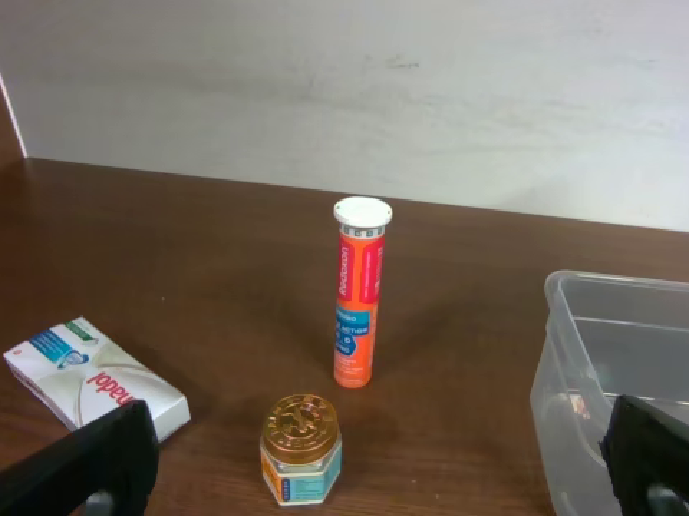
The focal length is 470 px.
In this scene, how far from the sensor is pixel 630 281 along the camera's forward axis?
0.283 metres

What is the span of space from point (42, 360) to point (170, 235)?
0.746 feet

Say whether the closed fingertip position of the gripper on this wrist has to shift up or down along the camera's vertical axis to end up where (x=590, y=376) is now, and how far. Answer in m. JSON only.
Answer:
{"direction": "down", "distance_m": 0.024}

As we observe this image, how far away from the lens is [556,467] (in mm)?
269

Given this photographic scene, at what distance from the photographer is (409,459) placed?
28.4 centimetres

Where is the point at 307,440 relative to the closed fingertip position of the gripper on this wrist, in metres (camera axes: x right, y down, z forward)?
(-0.026, 0.059, 0.143)

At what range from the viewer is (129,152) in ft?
2.208

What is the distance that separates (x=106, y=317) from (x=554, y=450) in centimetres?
35.2

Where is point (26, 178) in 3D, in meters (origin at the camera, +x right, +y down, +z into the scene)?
(-0.413, -0.104, 0.642)

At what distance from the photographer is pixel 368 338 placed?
1.048ft

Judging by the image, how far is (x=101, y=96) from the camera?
2.106 ft

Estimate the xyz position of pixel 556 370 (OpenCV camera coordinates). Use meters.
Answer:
(0.127, 0.068, 0.269)

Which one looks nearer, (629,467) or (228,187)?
(629,467)

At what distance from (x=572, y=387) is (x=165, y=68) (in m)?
0.592

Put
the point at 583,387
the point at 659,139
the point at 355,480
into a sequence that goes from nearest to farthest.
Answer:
the point at 583,387
the point at 355,480
the point at 659,139

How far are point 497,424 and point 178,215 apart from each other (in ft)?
1.394

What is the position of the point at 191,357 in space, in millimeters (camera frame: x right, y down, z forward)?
(-113, 75, 359)

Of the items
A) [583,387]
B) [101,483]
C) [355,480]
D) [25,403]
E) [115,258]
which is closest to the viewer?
[101,483]

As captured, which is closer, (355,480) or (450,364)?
(355,480)

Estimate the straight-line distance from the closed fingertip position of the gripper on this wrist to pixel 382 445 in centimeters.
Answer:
21.7

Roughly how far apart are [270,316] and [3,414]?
185mm

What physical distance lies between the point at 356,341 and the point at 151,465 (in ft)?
0.742

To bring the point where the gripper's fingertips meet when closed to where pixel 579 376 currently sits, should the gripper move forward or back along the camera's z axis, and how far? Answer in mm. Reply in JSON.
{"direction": "forward", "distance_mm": 130}

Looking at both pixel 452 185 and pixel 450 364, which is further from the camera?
pixel 452 185

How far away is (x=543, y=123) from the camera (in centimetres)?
55.1

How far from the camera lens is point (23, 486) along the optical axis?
66 millimetres

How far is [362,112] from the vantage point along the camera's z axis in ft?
1.922
